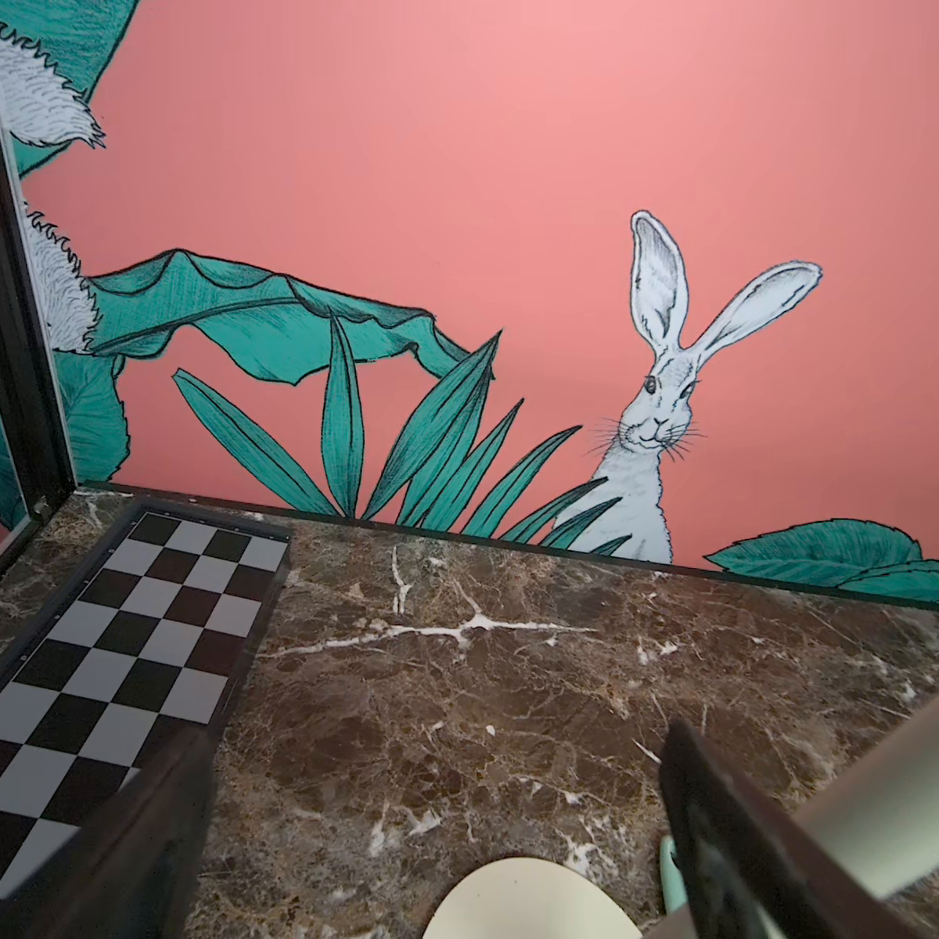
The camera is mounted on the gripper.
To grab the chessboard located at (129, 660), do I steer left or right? Left.
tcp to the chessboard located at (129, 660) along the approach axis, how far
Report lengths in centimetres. Approx. 16.1 cm.
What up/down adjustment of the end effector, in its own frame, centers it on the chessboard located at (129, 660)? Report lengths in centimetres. 15.0 cm down.
